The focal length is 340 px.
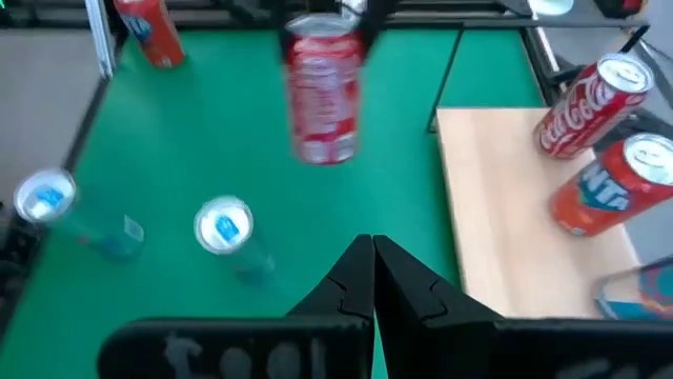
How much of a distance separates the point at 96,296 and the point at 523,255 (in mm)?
501

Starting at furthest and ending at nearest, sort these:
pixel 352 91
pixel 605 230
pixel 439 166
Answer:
pixel 439 166
pixel 605 230
pixel 352 91

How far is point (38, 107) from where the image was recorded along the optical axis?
535mm

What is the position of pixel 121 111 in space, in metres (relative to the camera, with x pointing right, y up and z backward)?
(-0.345, 0.128, -0.532)

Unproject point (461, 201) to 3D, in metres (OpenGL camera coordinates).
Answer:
(0.149, -0.012, -0.416)

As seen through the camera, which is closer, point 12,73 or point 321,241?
point 321,241

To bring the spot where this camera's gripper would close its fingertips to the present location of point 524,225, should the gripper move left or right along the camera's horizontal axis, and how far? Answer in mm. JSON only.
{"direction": "right", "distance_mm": 208}

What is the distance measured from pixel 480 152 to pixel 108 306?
1.630 ft

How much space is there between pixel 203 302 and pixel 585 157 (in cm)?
52.1

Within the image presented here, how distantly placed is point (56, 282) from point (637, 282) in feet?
2.052

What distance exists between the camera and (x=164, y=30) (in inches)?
20.35

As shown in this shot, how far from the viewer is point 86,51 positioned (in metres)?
0.594

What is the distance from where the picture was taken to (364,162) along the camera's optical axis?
492 mm

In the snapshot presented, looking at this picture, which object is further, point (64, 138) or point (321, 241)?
point (64, 138)

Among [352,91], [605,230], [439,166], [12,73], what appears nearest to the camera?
[352,91]

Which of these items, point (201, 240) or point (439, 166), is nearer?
point (201, 240)

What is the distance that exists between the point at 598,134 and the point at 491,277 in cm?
20.8

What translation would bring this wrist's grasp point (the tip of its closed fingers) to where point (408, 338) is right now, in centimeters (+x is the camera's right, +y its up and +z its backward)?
(0.3, -1.0, 4.3)

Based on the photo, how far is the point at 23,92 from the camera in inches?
21.63

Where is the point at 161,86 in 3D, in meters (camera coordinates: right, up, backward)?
(-0.294, 0.173, -0.556)

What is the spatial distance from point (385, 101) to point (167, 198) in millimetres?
355

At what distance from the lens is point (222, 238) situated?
0.299m

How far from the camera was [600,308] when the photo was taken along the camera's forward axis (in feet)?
1.155

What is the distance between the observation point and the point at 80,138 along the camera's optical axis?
20.00 inches

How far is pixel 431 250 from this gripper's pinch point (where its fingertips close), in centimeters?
34.4

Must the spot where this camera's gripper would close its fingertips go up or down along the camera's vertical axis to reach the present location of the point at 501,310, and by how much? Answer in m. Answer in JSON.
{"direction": "down", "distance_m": 0.105}

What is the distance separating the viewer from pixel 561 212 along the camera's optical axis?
0.386 meters
